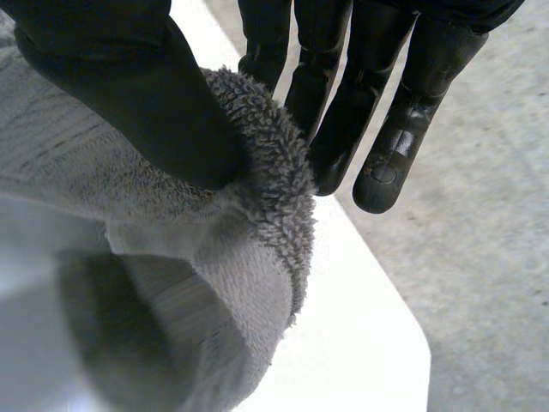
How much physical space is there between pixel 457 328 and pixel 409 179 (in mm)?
301

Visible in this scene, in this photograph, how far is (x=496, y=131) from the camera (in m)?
0.542

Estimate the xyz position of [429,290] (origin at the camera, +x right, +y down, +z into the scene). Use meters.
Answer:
(0.305, 0.169, 0.649)

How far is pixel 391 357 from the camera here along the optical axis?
21.54 inches

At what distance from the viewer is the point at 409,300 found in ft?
2.199

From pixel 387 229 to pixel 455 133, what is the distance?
8.31 inches

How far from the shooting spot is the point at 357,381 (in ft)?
1.537

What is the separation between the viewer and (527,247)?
0.558 meters

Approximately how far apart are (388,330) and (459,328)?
16.9cm

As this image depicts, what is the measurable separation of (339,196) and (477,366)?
0.417 meters

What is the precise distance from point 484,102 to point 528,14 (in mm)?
129

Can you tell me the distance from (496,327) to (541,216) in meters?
0.217

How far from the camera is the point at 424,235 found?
63.0 centimetres

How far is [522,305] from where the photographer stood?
58.0 cm

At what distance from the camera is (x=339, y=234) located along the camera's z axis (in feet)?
2.052

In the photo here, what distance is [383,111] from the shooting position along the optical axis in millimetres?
611

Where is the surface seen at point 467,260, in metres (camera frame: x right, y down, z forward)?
(0.355, 0.103, 0.606)

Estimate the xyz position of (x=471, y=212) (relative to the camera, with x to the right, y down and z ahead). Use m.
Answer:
(0.349, 0.016, 0.585)
